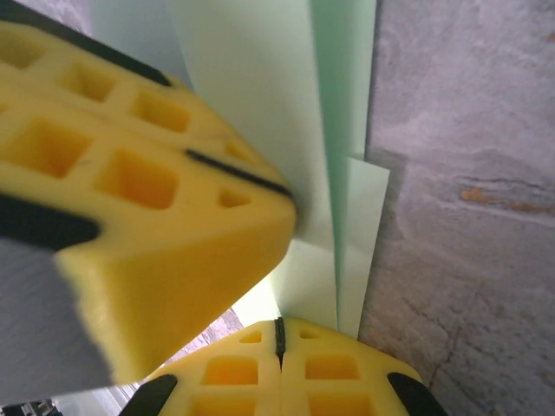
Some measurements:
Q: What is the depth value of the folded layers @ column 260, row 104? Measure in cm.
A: 7.1 centimetres.
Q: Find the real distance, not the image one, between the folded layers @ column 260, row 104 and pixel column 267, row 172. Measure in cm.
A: 1.5 centimetres.
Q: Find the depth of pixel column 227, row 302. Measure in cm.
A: 6.3 centimetres.
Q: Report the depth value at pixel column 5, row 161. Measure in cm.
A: 4.0 centimetres.
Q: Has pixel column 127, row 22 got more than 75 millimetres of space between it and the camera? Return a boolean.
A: True
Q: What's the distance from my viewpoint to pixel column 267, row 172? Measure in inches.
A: 2.7 inches.
